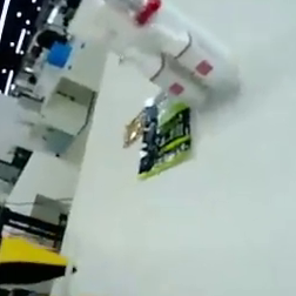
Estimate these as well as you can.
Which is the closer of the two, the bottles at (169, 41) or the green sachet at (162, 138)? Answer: the bottles
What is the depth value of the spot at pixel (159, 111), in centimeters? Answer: 40.5 centimeters
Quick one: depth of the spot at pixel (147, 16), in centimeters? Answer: 23.2 centimeters
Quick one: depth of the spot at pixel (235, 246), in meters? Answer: 0.192 meters
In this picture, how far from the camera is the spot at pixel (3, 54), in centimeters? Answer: 467.3 centimeters
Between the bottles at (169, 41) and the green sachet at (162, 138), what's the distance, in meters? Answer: 0.158 meters
